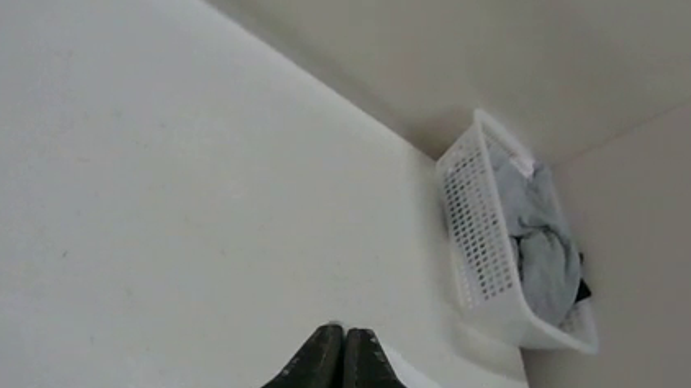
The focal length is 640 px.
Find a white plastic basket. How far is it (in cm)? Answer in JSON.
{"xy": [496, 310], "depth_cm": 83.0}
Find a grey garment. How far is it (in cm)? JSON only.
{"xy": [544, 249], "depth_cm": 98.5}
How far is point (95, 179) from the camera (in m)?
0.498
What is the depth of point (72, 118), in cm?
50.3
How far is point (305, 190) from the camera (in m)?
0.706
